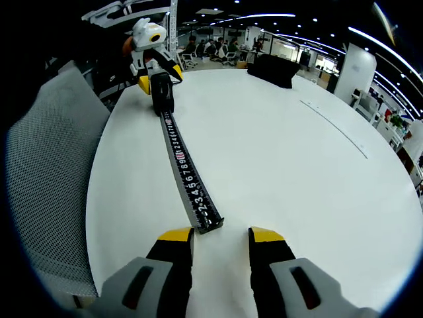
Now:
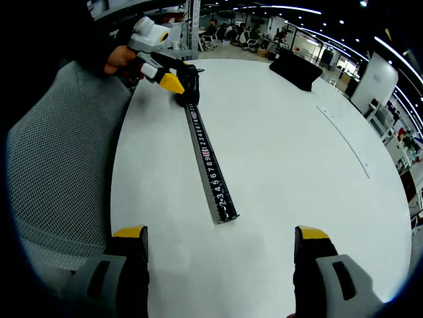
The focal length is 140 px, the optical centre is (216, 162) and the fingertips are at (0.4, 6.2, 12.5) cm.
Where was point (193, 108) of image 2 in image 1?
[168, 116]
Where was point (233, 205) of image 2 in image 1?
[215, 209]
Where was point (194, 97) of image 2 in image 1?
[169, 104]
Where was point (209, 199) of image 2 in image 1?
[186, 204]
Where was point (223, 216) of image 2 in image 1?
[204, 223]
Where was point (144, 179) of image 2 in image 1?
[119, 191]
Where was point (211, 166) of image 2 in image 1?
[187, 169]
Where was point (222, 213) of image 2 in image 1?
[203, 220]
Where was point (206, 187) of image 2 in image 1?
[182, 191]
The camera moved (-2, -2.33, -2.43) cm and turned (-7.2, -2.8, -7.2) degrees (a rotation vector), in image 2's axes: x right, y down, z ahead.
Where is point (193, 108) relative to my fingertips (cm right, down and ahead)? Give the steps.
In image 1: (168, 116)
Lens distortion: too large to triangulate
Estimated depth ~ 26.8 cm
Right of the camera ~ -4.5 cm
Down from the camera ~ -10.9 cm
Offset = (right, down, depth) - fingertips = (-4.5, -10.9, 26.8) - (0.4, 6.2, 12.5) = (-4.9, -17.1, 14.3) cm
Between the fingers? no
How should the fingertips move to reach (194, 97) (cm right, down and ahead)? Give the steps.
In image 1: (169, 104)
Lens distortion: small
Corrected for the turn = (169, 104) rotated by (7.2, 2.8, 7.2) degrees = (183, 78)
Parallax in y = 78 - 97 = -19 px
Pixels from centre = 78 - 162 = -84 px
Depth = (focal length * move down - pixels from centre * move ahead) / parallax = (140 * (-2.33) - (-84) * (-2.43)) / (-19) = (-326.2 - 204.12) / (-19) = -530.32 / (-19) = 27.9 cm
Right of the camera ~ -4.7 cm
Down from the camera ~ -14.1 cm
Offset = (right, down, depth) - fingertips = (-4.7, -14.1, 27.9) - (0.4, 6.2, 12.5) = (-5.1, -20.3, 15.4) cm
Between the fingers? no
